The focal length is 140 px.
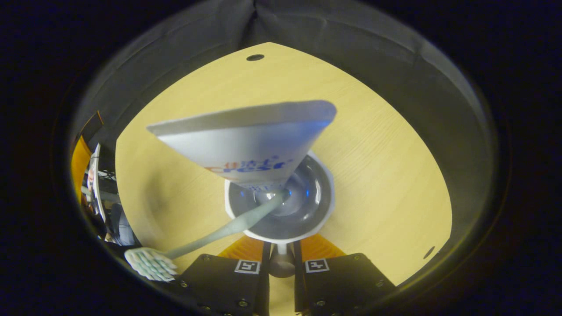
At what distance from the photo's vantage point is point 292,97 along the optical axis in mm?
236

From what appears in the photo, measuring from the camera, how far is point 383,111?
9.05 inches

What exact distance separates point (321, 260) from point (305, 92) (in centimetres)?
28.6

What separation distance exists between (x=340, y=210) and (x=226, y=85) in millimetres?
356

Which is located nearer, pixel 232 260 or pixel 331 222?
pixel 232 260

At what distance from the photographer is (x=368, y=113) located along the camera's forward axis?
0.741 feet

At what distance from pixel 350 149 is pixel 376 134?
0.074m

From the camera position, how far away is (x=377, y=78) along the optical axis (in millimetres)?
254

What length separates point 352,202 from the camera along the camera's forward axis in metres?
0.173

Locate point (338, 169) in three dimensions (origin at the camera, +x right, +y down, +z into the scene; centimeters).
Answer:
(8.2, 1.2, 19.0)

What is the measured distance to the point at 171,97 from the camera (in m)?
0.276

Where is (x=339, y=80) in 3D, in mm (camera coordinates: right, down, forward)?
(137, -220, 262)

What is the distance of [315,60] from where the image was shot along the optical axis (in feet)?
0.976

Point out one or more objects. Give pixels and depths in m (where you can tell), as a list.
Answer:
- toothbrush (228, 228)
- toothpaste (246, 140)
- bare wooden table (386, 175): 0.182 m
- cup (307, 206)

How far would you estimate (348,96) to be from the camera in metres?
0.241

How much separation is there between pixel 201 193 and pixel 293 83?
0.290m

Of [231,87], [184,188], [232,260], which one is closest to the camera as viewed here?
[232,260]

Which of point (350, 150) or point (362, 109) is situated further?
point (362, 109)
